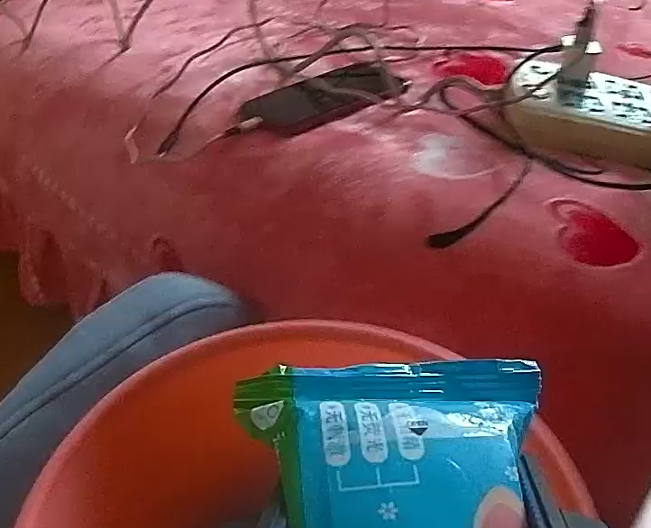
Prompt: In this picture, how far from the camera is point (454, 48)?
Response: About 512 mm.

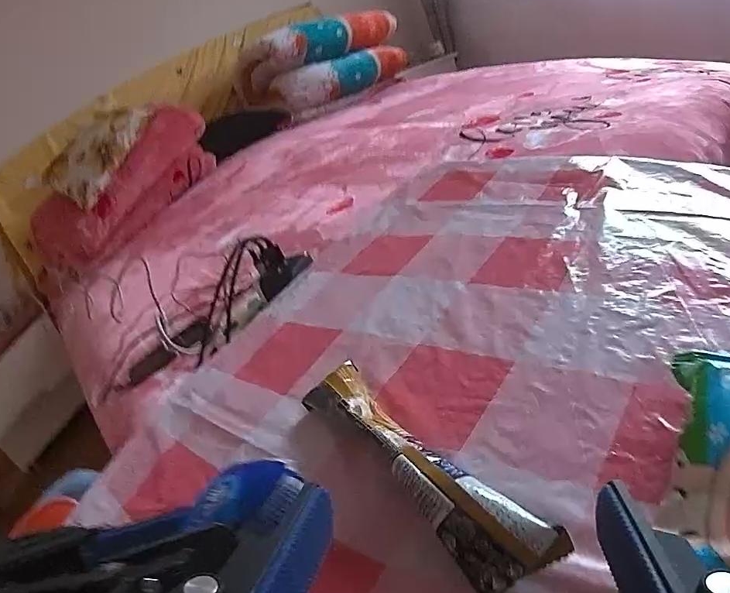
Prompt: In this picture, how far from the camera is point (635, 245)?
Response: About 251 mm.

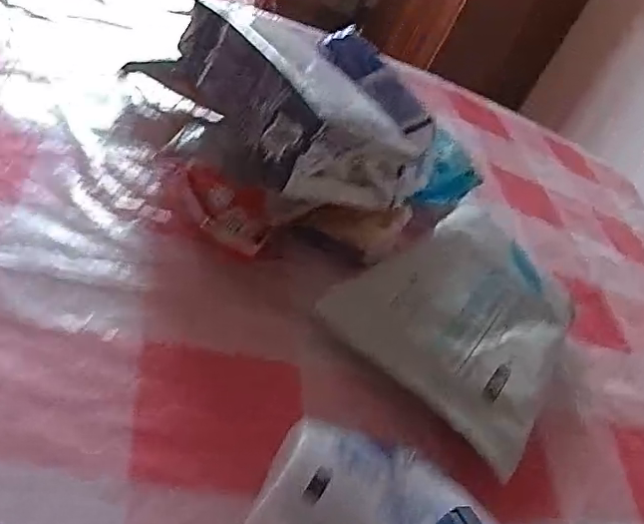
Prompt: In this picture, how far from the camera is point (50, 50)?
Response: About 318 mm.

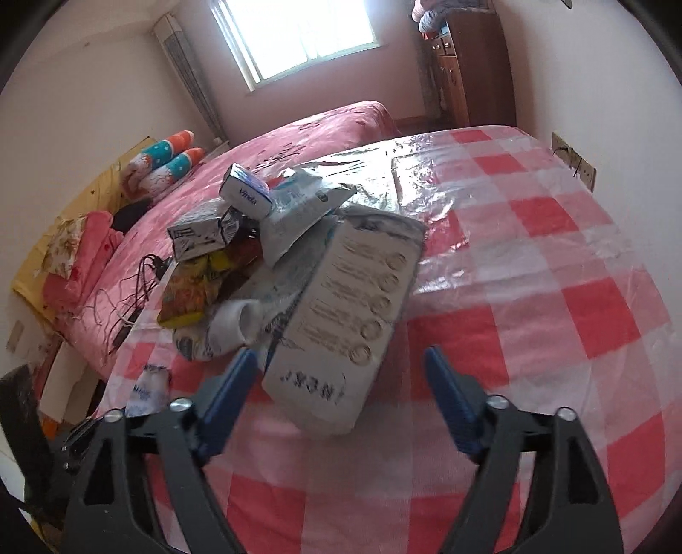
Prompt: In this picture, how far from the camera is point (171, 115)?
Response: About 1951 mm.

